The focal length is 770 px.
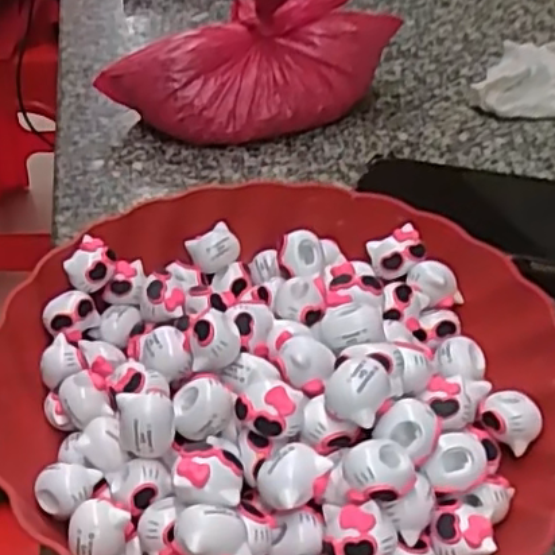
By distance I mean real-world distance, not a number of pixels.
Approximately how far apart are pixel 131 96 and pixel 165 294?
25.3 centimetres

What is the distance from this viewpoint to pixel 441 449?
0.979ft

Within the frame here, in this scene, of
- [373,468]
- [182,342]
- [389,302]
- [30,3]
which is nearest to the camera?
[373,468]

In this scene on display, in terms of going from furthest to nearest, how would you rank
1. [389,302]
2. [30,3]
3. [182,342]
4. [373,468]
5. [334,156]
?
1. [30,3]
2. [334,156]
3. [389,302]
4. [182,342]
5. [373,468]

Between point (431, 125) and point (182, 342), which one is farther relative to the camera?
point (431, 125)

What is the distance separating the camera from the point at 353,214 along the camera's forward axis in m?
0.426

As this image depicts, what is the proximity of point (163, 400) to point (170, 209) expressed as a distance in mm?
154

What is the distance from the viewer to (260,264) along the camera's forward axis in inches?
16.41

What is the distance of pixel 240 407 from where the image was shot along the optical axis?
11.50 inches

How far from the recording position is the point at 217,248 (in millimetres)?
407

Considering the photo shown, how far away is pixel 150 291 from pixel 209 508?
13.3 cm

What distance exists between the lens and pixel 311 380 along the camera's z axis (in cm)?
31.4

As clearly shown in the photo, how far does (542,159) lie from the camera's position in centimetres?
54.6

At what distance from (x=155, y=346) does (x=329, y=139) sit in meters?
0.284

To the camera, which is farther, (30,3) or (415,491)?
(30,3)

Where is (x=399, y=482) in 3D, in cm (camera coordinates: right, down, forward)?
(4.1, 7.1, 27.0)

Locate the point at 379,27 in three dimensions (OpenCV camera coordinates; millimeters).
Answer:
(69, -177, 585)

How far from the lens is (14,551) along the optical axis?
1.874 feet

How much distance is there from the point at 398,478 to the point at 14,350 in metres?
0.182

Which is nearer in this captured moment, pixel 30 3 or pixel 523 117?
pixel 523 117

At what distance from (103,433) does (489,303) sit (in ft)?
0.644

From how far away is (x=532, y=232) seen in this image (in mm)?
506

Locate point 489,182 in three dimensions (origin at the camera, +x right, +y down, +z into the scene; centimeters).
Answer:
(12.5, -5.6, 50.1)
